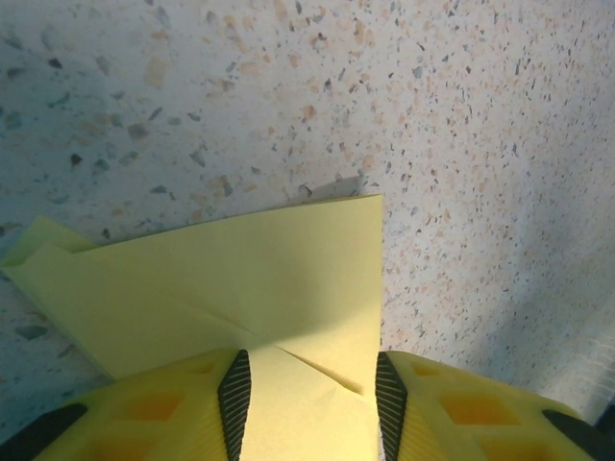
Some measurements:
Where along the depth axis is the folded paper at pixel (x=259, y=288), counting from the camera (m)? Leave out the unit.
0.093
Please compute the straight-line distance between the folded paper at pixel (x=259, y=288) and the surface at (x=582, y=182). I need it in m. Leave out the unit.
0.215
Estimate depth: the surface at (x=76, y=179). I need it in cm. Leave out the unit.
6.6
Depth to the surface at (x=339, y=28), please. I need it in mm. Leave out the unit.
93
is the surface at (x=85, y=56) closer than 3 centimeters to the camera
No
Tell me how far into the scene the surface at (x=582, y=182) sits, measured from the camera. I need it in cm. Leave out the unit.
21.5
